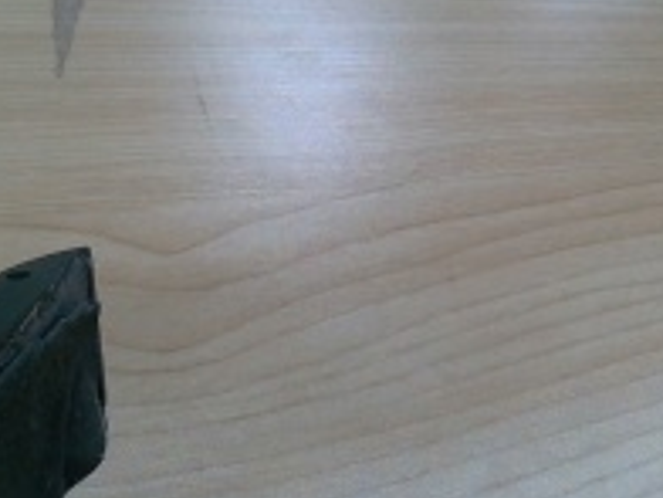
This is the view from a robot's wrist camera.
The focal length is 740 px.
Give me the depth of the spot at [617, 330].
Close to 15.4 cm.
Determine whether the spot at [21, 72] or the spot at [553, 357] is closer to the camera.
The spot at [553, 357] is closest.
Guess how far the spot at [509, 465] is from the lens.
Maybe 12.9 cm.
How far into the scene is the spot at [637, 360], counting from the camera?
The depth is 14.9 cm.
